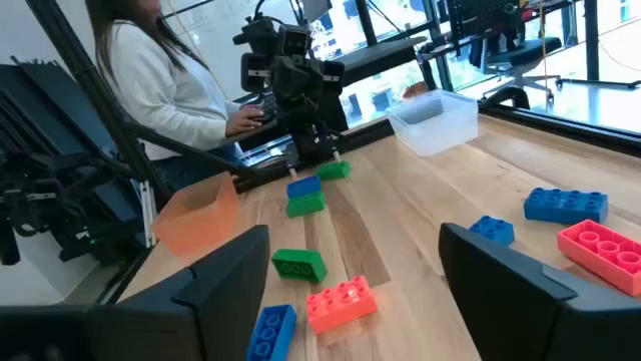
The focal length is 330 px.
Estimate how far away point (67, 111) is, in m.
2.537
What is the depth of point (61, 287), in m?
2.668
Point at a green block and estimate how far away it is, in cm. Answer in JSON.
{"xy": [298, 264], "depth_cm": 38.2}
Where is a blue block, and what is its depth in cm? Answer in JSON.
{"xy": [557, 206], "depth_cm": 32.5}
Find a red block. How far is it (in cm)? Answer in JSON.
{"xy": [602, 250], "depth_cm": 26.0}
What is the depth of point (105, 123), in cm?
67.6
